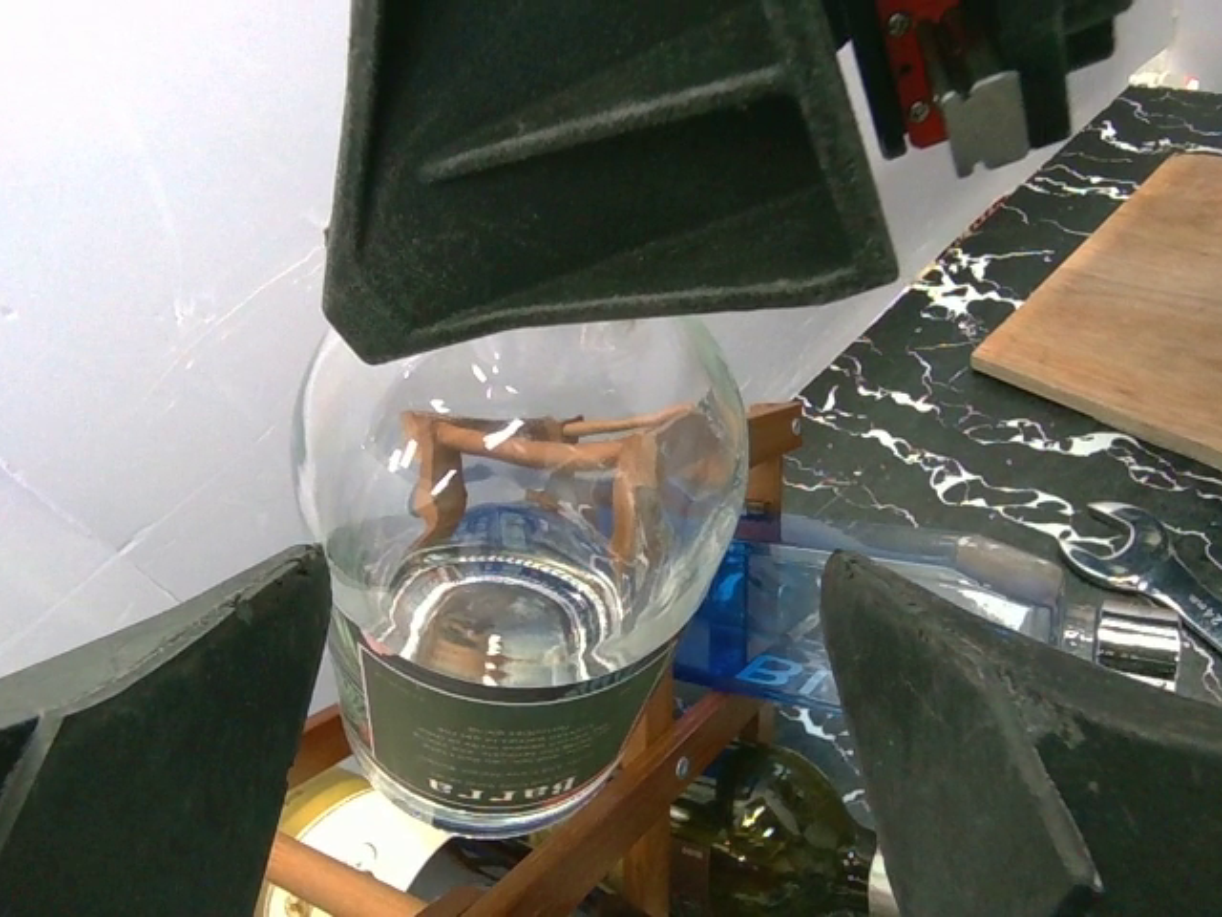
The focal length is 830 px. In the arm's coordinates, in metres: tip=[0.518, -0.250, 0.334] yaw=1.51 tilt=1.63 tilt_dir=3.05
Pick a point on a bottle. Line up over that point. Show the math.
Bottle: pixel (522, 463)
Where the gripper would land: (575, 564)
Offset right in the picture ≈ -0.001 m
Offset up in the picture ≈ 0.008 m
Picture right, in the arm's axes = (cos(yaw), sin(yaw)) = (cos(1.51), sin(1.51)) = (0.061, 0.998)
Picture up, in the arm's axes = (-sin(yaw), cos(yaw)) = (-0.998, 0.061)
Move = offset right * picture right + offset up * picture up = -0.001 * (0.061, 0.998) + 0.008 * (-0.998, 0.061) = (-0.008, -0.001) m
Target = tip + move = (0.518, -0.250) + (-0.008, -0.001) = (0.510, -0.251) m
Distance to move = sqrt((-0.008)^2 + (-0.001)^2) = 0.008 m
Already lined up (within 0.02 m)? 0.008 < 0.02, so yes
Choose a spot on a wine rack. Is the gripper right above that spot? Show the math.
Wine rack: pixel (611, 835)
Where the gripper would land: (575, 564)
Offset right in the picture ≈ -0.043 m, after correcting for the viewing angle (in raw pixels, the point is right of the landing spot)
Offset up in the picture ≈ -0.003 m
Picture right, in the arm's axes = (cos(yaw), sin(yaw)) = (cos(1.51), sin(1.51)) = (0.061, 0.998)
Picture up, in the arm's axes = (-sin(yaw), cos(yaw)) = (-0.998, 0.061)
Move = offset right * picture right + offset up * picture up = -0.043 * (0.061, 0.998) + (-0.003) * (-0.998, 0.061) = (0.000, -0.043) m
Target = tip + move = (0.518, -0.250) + (0.000, -0.043) = (0.518, -0.293) m
Distance to move = sqrt(0.000^2 + (-0.043)^2) = 0.043 m
Lined up (within 0.02 m)? 0.043 >= 0.02, so no
